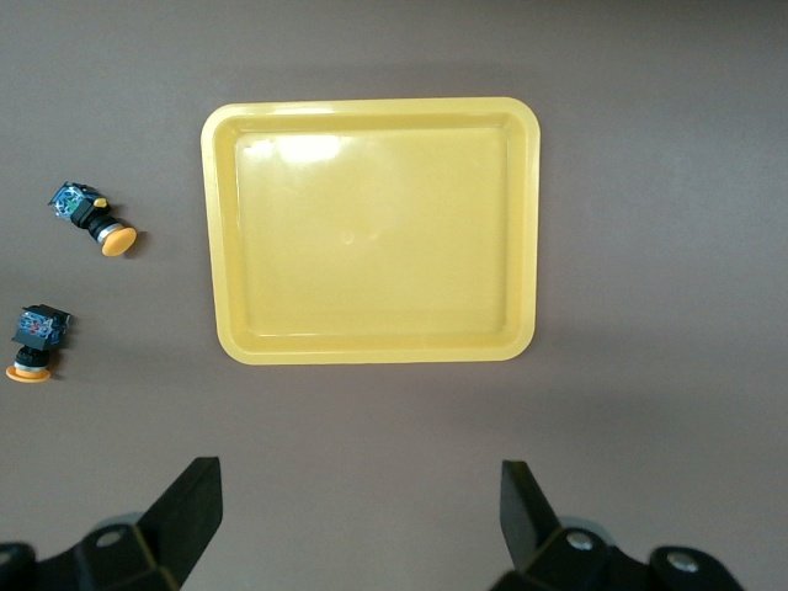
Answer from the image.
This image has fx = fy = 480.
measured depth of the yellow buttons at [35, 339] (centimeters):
51
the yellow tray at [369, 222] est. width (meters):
0.33
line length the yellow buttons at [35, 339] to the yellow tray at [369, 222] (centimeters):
38
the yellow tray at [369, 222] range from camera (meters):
0.51
